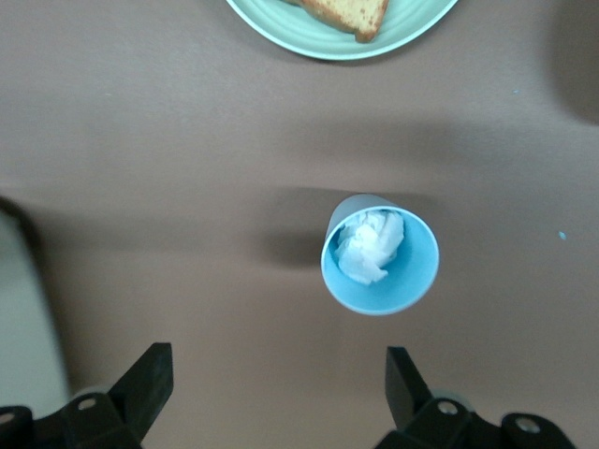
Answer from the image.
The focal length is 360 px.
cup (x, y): column 379, row 254
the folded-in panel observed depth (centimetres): Folded-in panel not found
